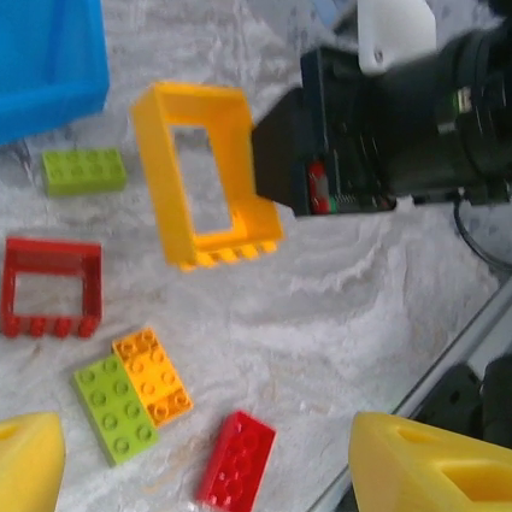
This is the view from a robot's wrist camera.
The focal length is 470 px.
Which side edge of the image is the orange brick at pixel 156,374 not nearer to than the red brick at pixel 236,462, left or right?
right
In the picture, if the orange brick at pixel 156,374 slid a little to the right, would the sideways gap between the orange brick at pixel 156,374 and the red brick at pixel 236,462 widen?
no
